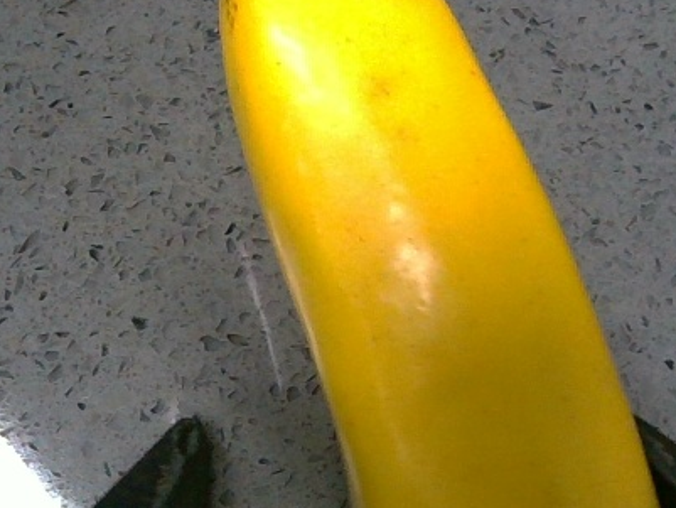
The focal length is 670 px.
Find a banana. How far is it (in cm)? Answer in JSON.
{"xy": [407, 206], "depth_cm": 7.6}
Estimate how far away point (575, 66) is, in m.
0.14
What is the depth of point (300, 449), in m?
0.11
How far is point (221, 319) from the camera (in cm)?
11.3
